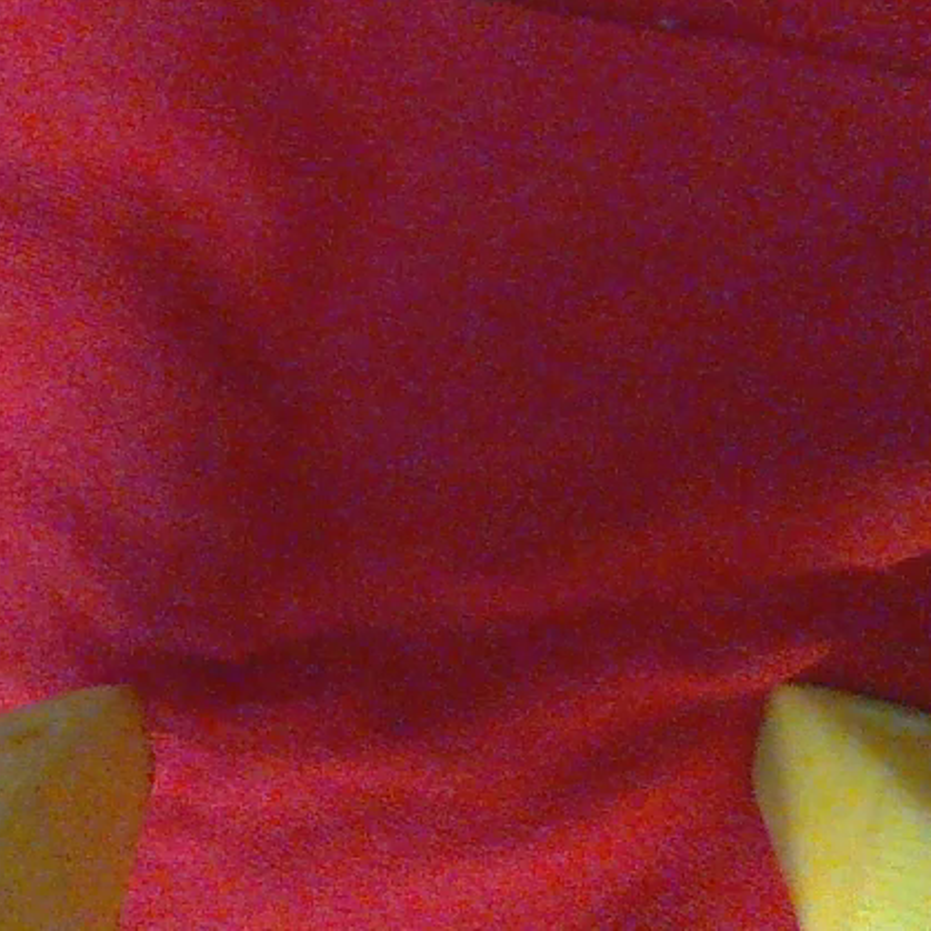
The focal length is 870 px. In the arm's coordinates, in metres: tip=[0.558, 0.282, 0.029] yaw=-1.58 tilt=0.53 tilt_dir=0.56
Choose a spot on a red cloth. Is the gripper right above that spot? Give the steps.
Red cloth: pixel (569, 325)
Where the gripper would land: (456, 729)
Gap right in the picture ≈ 0.013 m
Gap up in the picture ≈ 0.043 m
Picture right, in the arm's axes = (cos(yaw), sin(yaw)) = (cos(-1.58), sin(-1.58)) = (-0.009, -1.000)
Picture up, in the arm's axes = (-sin(yaw), cos(yaw)) = (1.000, -0.009)
Move = gap right * picture right + gap up * picture up = 0.013 * (-0.009, -1.000) + 0.043 * (1.000, -0.009) = (0.043, -0.013) m
New position = tip + move = (0.558, 0.282) + (0.043, -0.013) = (0.601, 0.269) m
Length of the move = sqrt(0.043^2 + (-0.013)^2) = 0.045 m
Lined up (within 0.02 m)? 0.045 >= 0.02, so no
